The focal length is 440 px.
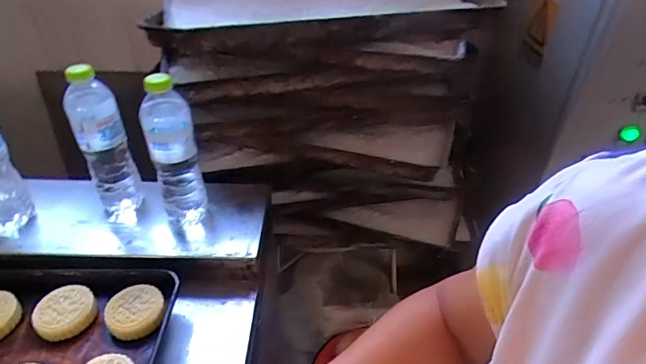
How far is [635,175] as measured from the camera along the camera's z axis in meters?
0.20

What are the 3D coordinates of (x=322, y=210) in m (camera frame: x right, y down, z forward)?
(-0.001, 0.062, 0.939)

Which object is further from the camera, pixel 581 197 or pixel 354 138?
pixel 354 138

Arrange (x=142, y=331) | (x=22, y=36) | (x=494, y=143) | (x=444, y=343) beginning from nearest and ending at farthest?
1. (x=444, y=343)
2. (x=142, y=331)
3. (x=494, y=143)
4. (x=22, y=36)

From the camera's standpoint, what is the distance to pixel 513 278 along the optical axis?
0.26 metres

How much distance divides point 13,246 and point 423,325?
0.59 m

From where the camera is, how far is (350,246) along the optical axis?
3.164 ft

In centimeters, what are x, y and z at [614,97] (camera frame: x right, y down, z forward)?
(55.0, -16.0, 82.6)

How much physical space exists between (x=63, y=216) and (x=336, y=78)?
0.50 m

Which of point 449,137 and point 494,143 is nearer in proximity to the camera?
point 449,137

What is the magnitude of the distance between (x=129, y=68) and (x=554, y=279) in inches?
48.90

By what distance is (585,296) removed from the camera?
8.40 inches

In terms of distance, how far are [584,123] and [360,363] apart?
732 mm

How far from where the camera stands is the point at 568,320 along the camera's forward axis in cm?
22.1

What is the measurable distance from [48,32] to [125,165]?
2.522 feet

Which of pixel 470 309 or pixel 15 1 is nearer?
pixel 470 309

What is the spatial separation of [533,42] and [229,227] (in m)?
0.81

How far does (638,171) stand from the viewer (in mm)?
204

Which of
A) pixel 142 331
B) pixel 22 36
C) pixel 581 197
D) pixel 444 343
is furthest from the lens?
pixel 22 36

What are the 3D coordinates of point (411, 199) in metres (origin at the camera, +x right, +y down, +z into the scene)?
(0.196, 0.038, 0.969)

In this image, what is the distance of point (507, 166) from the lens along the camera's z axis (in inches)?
45.43

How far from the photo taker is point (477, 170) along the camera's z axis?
42.75 inches

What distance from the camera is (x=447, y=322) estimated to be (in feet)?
1.32
